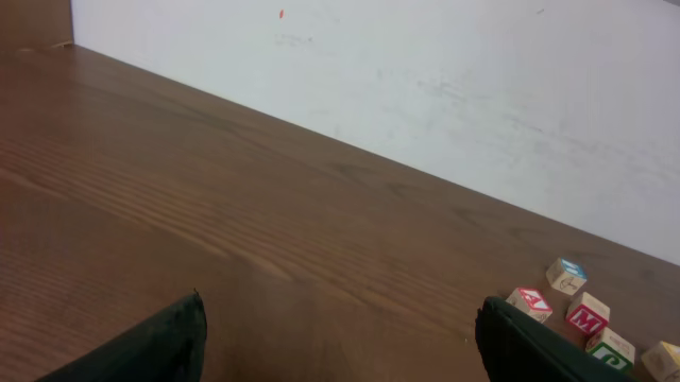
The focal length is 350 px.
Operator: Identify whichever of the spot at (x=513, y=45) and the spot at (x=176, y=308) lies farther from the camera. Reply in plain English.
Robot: The spot at (x=513, y=45).
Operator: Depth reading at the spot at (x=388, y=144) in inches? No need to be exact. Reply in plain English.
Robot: The depth is 24 inches.
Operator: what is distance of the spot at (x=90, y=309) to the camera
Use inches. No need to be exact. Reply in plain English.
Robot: Approximately 9 inches.
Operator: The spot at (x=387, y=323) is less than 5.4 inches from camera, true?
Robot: no
